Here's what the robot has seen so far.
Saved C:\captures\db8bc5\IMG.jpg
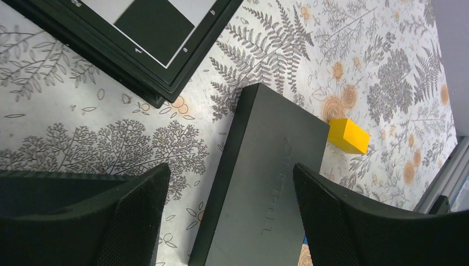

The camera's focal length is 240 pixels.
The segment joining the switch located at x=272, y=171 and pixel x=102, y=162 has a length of 12.9 cm.
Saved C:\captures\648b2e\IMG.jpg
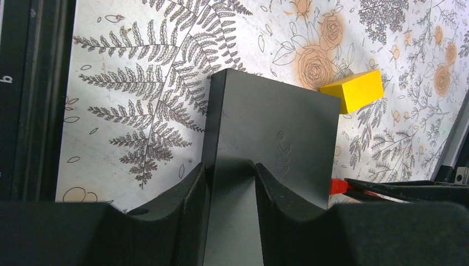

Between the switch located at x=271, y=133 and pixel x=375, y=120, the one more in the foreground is the switch located at x=271, y=133.
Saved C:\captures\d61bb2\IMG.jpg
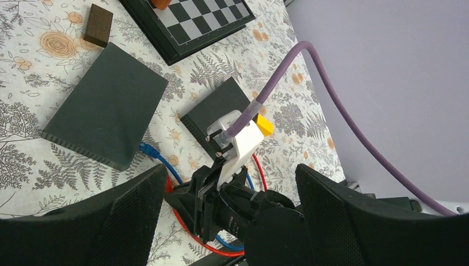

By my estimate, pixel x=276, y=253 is 16.9 cm from the camera.
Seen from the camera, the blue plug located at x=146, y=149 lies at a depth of 33.5 cm.
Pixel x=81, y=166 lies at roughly 28.9 cm from the camera.
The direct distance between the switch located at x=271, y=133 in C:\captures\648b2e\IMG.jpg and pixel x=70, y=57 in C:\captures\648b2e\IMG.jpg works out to 12.0 cm.
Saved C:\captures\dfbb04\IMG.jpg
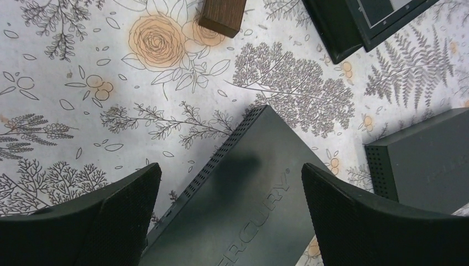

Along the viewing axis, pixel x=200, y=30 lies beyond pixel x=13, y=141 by 4.2 cm.
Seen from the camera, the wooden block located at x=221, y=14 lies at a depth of 17.4 cm.
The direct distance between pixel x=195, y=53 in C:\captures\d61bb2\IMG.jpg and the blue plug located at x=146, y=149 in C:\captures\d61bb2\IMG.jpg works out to 24.1 cm.
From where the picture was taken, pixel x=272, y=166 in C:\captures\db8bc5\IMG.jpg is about 20.3 cm away.
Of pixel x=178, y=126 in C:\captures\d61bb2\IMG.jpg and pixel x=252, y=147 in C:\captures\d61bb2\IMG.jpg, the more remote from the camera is pixel x=178, y=126 in C:\captures\d61bb2\IMG.jpg.
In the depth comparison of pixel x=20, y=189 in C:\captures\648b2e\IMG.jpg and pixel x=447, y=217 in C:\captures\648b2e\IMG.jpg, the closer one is pixel x=447, y=217 in C:\captures\648b2e\IMG.jpg.
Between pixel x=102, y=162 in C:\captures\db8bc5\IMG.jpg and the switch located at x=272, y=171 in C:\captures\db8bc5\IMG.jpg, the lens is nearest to pixel x=102, y=162 in C:\captures\db8bc5\IMG.jpg.
